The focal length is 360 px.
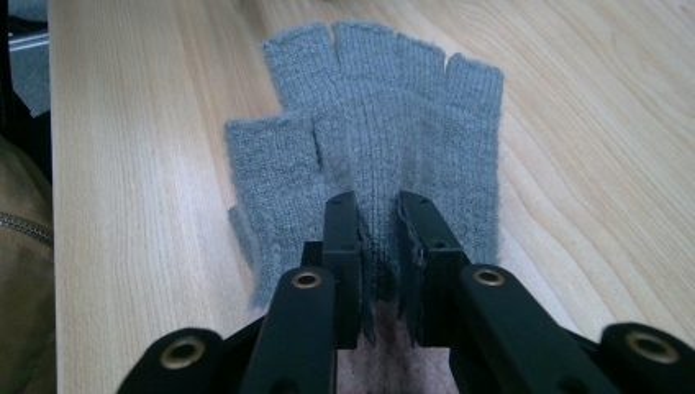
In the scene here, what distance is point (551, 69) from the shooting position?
22.3 cm

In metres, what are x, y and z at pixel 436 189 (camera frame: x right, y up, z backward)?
(0.030, 0.003, -0.118)

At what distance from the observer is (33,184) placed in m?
0.23

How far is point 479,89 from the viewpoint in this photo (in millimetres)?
129

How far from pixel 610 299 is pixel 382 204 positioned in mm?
136

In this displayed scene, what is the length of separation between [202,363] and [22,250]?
223 millimetres

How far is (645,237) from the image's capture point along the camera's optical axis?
176 millimetres

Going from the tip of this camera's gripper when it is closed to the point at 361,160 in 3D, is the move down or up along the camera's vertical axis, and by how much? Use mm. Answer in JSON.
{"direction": "up", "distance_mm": 19}

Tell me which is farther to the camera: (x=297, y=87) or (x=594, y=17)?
(x=594, y=17)

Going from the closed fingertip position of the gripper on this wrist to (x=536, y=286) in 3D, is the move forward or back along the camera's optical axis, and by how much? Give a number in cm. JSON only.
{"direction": "forward", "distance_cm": 5.2}

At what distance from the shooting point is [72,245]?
0.564 ft

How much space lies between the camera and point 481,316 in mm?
59

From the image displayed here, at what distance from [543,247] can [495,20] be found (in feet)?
0.53

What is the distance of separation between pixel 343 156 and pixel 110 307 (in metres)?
0.14

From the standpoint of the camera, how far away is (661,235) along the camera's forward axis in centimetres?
17.7

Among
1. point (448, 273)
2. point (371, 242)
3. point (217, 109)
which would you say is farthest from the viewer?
point (217, 109)

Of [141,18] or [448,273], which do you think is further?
[141,18]

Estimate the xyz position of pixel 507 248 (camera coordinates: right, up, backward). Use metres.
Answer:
(0.078, -0.025, -0.172)

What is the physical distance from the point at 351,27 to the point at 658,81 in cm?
21.7

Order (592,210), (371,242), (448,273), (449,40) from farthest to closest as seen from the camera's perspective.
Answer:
(449,40) → (592,210) → (371,242) → (448,273)

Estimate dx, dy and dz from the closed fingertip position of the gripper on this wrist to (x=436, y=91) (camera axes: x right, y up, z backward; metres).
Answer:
(0.023, 0.046, -0.012)

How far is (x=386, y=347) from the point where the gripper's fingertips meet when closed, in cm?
6.0

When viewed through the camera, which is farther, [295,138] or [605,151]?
[605,151]

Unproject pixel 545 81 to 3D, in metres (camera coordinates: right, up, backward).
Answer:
(0.123, 0.072, -0.218)

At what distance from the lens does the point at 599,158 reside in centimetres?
19.5

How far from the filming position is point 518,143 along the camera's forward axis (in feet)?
0.65

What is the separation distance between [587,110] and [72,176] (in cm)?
29.2
